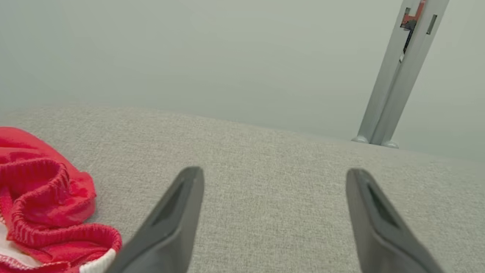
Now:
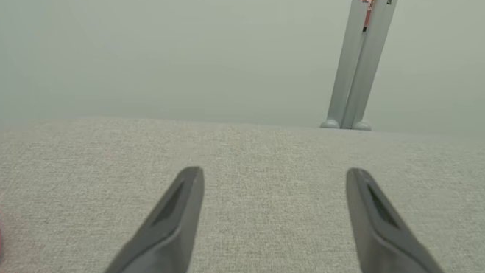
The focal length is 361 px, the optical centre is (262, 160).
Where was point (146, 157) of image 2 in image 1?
[206, 149]
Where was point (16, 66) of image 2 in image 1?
[81, 56]
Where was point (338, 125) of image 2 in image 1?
[368, 141]
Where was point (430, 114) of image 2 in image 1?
[458, 141]
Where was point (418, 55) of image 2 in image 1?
[451, 84]
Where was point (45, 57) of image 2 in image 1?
[108, 52]
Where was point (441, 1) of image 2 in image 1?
[478, 36]
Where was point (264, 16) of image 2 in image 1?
[311, 34]
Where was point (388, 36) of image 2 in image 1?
[425, 63]
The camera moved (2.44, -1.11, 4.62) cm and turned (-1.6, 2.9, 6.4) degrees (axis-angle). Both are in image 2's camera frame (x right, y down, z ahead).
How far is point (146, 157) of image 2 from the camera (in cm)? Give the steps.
Match in image 1: (206, 149)
Lens distortion: small
Corrected for the turn = (206, 149) rotated by (1.6, -2.9, -6.4) degrees = (186, 146)
Disparity in x = 186 − 146 = 40 px
Pixels from centre = 186 − 262 = -76 px
Depth = (focal length × move right − pixels from centre × move ahead) ÷ disparity = (361 × 2.44 − (-76) × 4.62) ÷ 40 = (880.84 − (-351.12)) ÷ 40 = 1231.96 ÷ 40 = 30.8 cm
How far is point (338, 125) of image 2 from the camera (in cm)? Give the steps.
Match in image 1: (368, 141)
Lens distortion: small
Corrected for the turn = (368, 141) rotated by (1.6, -2.9, -6.4) degrees = (345, 121)
Disparity in x = 345 − 338 = 7 px, too small to triangulate
Depth by eye ≈ 73.2 cm
